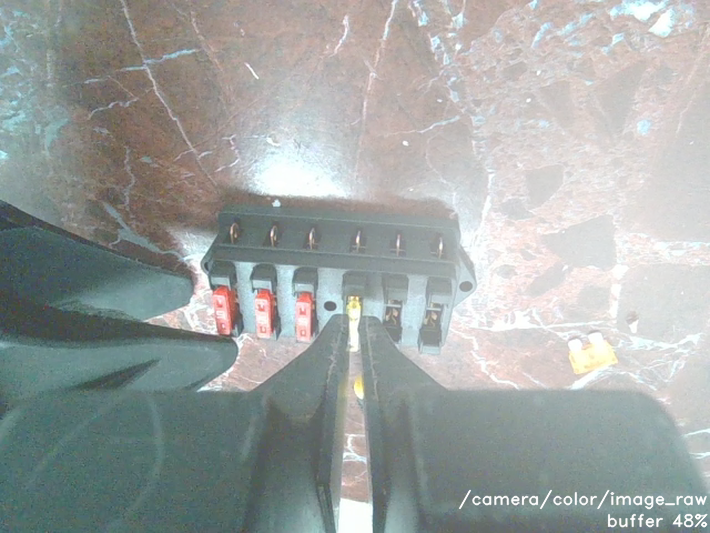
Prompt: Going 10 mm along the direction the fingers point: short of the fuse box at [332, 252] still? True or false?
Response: true

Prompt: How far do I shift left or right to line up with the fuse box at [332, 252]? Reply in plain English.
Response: It comes to 4 mm left.

